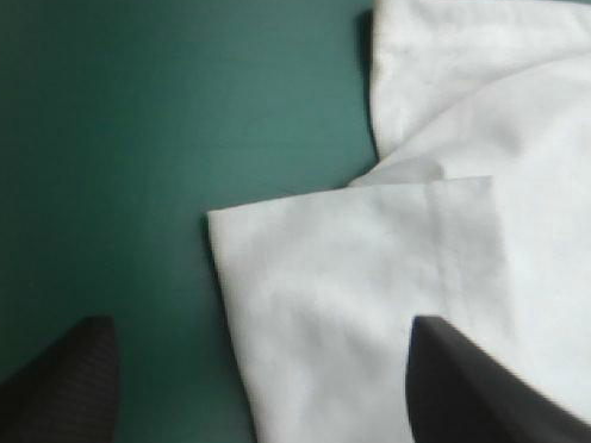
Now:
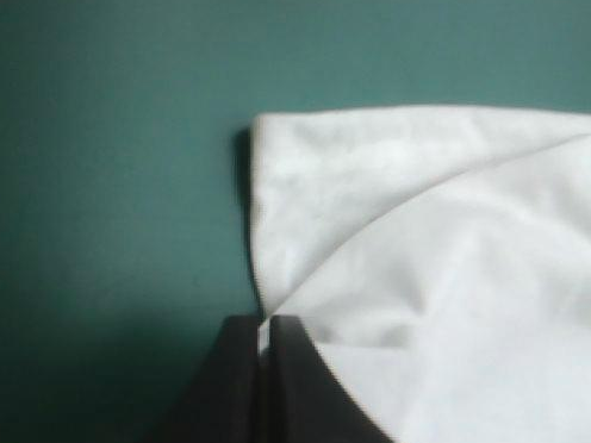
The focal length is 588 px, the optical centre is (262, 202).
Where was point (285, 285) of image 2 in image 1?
[398, 136]
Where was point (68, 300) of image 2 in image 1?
[226, 128]
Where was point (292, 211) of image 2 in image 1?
[406, 75]
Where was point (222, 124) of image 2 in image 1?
[349, 1]
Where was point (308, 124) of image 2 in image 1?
[423, 2]
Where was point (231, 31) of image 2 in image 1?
out of view
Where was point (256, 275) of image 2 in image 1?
[374, 125]
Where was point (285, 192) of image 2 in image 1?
[401, 59]
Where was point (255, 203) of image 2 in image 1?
[374, 64]
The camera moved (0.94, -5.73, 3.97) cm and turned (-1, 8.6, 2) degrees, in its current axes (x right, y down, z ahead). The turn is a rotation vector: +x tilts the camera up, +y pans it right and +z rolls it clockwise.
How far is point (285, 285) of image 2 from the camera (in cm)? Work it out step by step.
Same point in image 1: (398, 136)
Lens distortion: small
Without the rotation = (398, 136) rotated by (1, -8.6, -2) degrees = (305, 124)
Disparity in y = 124 − 285 = -161 px
Pixels from centre = 124 − 202 = -78 px
Depth = (focal length × move down − pixels from centre × move ahead) ÷ disparity = (588 × (-5.73) − (-78) × 3.97) ÷ (-161) = (-3369.24 − (-309.66)) ÷ (-161) = -3059.58 ÷ (-161) = 19.0 cm
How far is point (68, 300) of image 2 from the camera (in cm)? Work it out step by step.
Same point in image 1: (226, 128)
Lens distortion: small
Without the rotation = (226, 128) rotated by (1, -8.6, -2) degrees = (133, 119)
Disparity in y = 119 − 300 = -181 px
Pixels from centre = 119 − 202 = -83 px
Depth = (focal length × move down − pixels from centre × move ahead) ÷ disparity = (588 × (-5.73) − (-83) × 3.97) ÷ (-181) = (-3369.24 − (-329.51)) ÷ (-181) = -3039.73 ÷ (-181) = 16.8 cm
